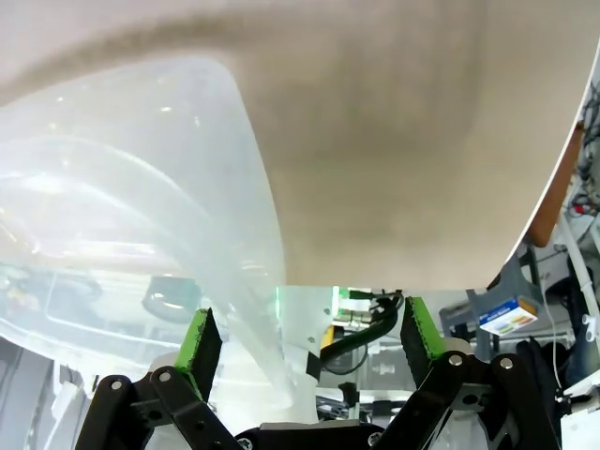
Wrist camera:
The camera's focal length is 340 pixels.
Distance, point column 438, row 28 to point column 309, row 228 in m? Leave out the unit.
Answer:
0.138
Calculate the distance from point column 43, row 371 to point column 202, row 78. [m] Leave out the unit.
Answer:
4.278
Check if point column 43, row 371 is closer to camera than point column 133, row 183. Yes or no?
Answer:
no
Under 0.1 meters from the camera, point column 309, row 228? Yes or no?
Answer:
no
What's the distance between point column 413, row 215 and point column 133, row 183 in m? Leave out the unit.
Answer:
0.168
Which one is closer to the lens, point column 202, row 78 or point column 438, row 28, in this image?
Answer:
point column 438, row 28
Estimate the camera's range to point column 52, row 68. [m] Leave out the unit.
Answer:
0.132
